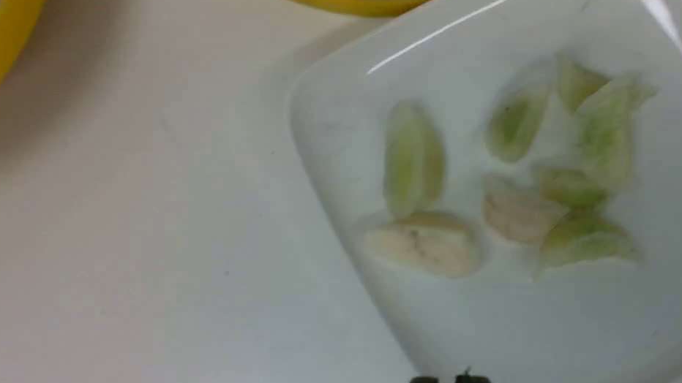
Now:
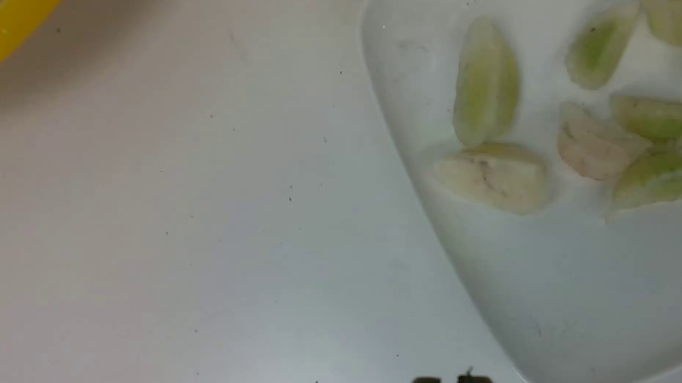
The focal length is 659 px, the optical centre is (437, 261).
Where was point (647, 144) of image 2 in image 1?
[566, 210]
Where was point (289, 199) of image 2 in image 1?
[225, 276]
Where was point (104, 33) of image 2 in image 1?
[37, 122]
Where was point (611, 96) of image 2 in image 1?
[530, 167]
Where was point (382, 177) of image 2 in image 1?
[317, 251]
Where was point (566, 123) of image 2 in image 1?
[489, 193]
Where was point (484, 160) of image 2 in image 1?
[414, 230]
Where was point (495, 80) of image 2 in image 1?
[421, 156]
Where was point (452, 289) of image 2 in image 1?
[390, 356]
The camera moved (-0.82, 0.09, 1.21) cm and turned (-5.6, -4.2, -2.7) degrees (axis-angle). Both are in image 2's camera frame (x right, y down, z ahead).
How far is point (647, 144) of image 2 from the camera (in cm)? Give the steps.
Same point in image 1: (566, 210)
Lens distortion: small
Without the rotation = (566, 210) rotated by (5.6, 4.2, 2.7) degrees = (623, 151)
Disparity in x = 623 - 647 = -24 px
Pixels from centre = 623 - 437 = 186 px
Depth = (focal length * move right - pixels from centre * move ahead) / disparity = (659 * (-0.82) - 186 * 1.21) / (-24) = (-540.38 - 225.06) / (-24) = -765.44 / (-24) = 31.9 cm
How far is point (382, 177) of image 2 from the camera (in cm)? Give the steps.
Same point in image 1: (317, 251)
Lens distortion: small
Without the rotation = (317, 251) rotated by (5.6, 4.2, 2.7) degrees = (368, 182)
Disparity in x = 368 - 382 = -14 px
Pixels from centre = 368 - 437 = -69 px
Depth = (focal length * move right - pixels from centre * move ahead) / disparity = (659 * (-0.82) - (-69) * 1.21) / (-14) = (-540.38 - (-83.49)) / (-14) = -456.89 / (-14) = 32.6 cm
